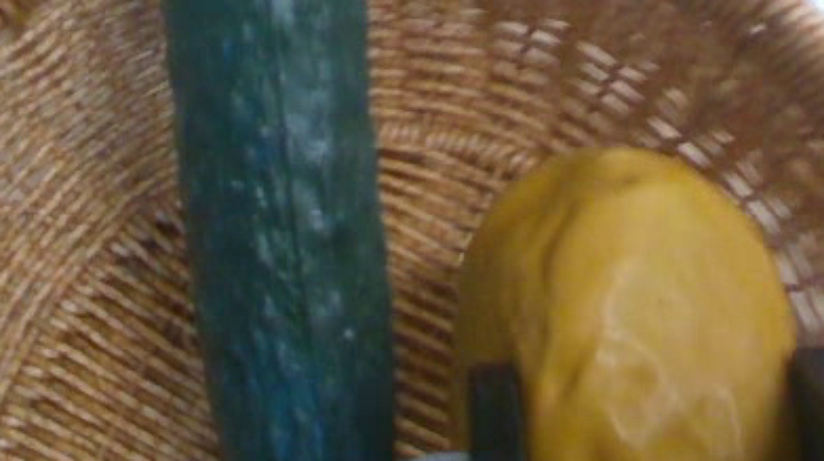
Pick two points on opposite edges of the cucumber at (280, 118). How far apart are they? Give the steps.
Physical size ≈ 3.6 cm
Edges: (178, 126), (369, 112)
Apparent size = √((369 - 178)² + (126 - 112)²) = 192 px
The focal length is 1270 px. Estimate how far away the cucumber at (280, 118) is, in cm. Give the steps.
Depth = focal length × physical size / apparent size = 1270 × 3.6 / 192 = 23.8 cm
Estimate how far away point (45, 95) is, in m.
0.303
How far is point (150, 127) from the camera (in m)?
0.318
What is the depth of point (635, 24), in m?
0.283
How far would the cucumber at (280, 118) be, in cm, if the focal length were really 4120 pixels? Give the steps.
Depth = focal length × physical size / apparent size = 4120 × 3.6 / 192 = 77.2 cm
